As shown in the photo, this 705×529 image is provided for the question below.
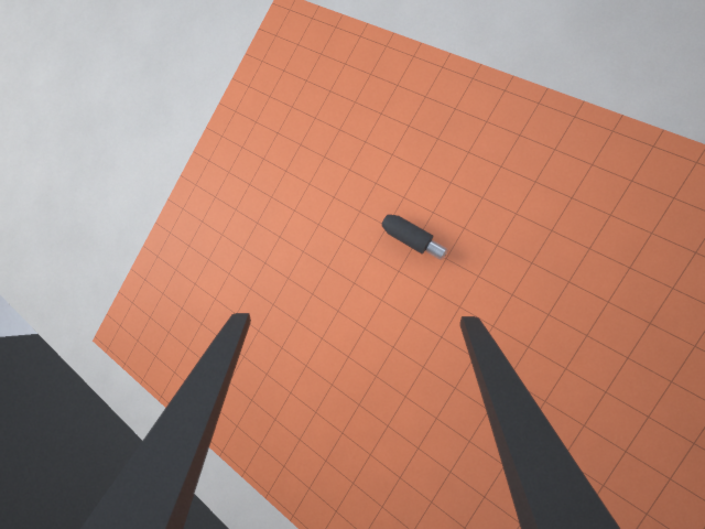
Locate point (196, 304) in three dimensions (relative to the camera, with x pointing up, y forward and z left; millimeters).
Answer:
(-34, 299, 133)

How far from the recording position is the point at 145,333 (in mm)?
311

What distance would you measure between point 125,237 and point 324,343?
0.219 meters

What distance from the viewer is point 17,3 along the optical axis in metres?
0.404

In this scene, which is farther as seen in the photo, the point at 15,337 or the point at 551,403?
the point at 15,337

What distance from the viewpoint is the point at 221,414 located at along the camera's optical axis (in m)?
0.283

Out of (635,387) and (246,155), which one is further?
(246,155)

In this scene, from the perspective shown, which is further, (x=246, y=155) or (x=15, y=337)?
(x=15, y=337)

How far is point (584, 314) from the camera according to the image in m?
0.219

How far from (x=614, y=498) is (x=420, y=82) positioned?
298mm

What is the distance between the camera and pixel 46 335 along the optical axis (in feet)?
1.130

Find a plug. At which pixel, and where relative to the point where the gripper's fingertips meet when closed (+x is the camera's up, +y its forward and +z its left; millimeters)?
(413, 236), offset (43, 81, -40)

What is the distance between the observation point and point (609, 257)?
0.218 metres

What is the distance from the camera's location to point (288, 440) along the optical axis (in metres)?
0.265

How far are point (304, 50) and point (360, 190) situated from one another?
0.133 m

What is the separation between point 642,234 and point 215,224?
1.009 ft

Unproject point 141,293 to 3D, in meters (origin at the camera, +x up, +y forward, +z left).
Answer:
(-0.026, 0.316, 0.190)

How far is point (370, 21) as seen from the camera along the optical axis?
10.97 inches
